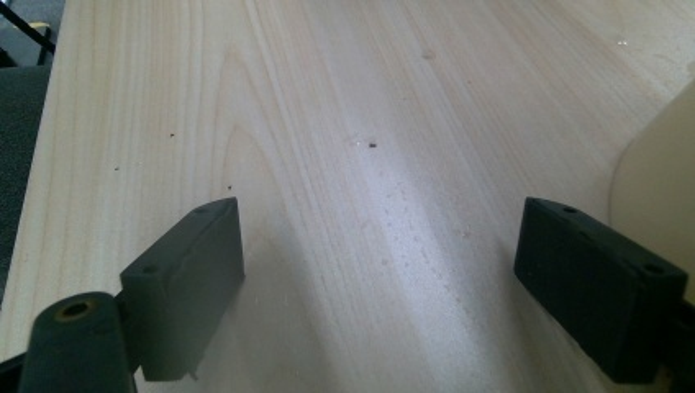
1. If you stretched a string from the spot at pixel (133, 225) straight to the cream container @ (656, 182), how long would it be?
~151 mm
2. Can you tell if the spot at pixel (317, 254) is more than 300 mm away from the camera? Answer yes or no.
no
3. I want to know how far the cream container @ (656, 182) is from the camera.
It's about 95 mm away.
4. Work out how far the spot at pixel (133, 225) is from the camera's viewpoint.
Somewhere near 110 mm.
